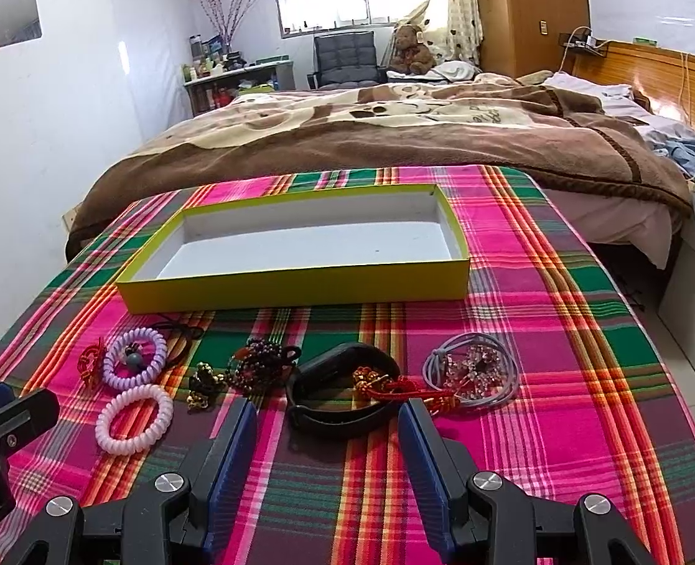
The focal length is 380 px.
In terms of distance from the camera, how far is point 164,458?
0.18m

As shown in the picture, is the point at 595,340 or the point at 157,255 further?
the point at 157,255

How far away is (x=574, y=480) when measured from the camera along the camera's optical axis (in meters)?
0.14

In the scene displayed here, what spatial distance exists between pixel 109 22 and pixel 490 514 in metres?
2.52

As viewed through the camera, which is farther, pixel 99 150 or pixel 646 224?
pixel 99 150

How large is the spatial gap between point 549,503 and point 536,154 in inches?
34.22

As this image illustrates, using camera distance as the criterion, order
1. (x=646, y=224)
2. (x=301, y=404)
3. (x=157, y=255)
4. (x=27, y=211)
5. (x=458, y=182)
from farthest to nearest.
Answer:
(x=27, y=211)
(x=646, y=224)
(x=458, y=182)
(x=157, y=255)
(x=301, y=404)

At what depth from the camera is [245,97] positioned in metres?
1.78

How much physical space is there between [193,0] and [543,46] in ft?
8.59

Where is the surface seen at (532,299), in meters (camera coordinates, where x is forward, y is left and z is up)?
(0.261, -0.138, -0.011)

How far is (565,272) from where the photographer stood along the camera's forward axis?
283 mm

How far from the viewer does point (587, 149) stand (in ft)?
2.54

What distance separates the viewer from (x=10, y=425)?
0.318 ft

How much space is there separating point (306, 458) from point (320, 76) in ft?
9.45

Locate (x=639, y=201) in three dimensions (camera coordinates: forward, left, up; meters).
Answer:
(0.707, -0.703, 0.210)

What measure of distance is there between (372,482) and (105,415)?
6.61 inches

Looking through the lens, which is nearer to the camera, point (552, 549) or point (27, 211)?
point (552, 549)

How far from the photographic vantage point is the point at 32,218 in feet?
3.92

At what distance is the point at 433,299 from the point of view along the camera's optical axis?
26.9 centimetres

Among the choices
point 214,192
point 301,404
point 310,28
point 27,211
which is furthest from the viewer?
point 310,28

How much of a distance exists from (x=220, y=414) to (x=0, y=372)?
9.95 inches

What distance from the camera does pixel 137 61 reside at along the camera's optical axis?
1822 mm

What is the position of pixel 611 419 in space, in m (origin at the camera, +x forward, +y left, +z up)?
(0.169, -0.151, -0.073)
